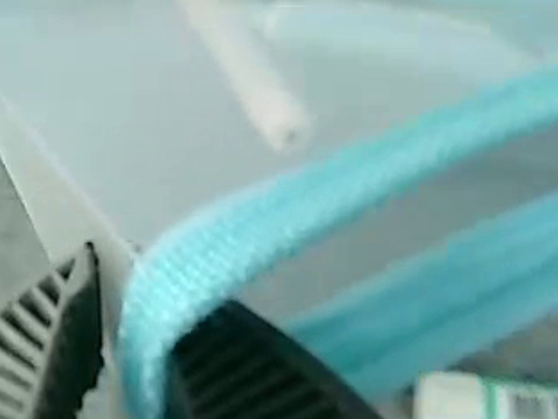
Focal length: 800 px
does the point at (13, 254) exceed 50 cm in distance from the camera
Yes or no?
no

